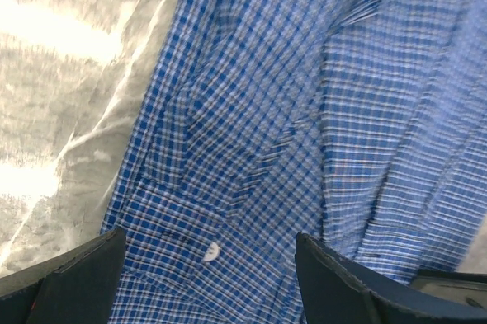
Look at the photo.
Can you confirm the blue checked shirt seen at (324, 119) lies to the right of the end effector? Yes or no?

yes

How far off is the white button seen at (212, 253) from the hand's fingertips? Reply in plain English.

Distance from the claw tips to the white button seen at (212, 253) is estimated at 5.1 cm.

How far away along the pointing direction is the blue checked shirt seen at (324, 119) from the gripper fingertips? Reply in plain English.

The remaining forward travel before the fingers are even with the blue checked shirt seen at (324, 119) is 8.7 cm.

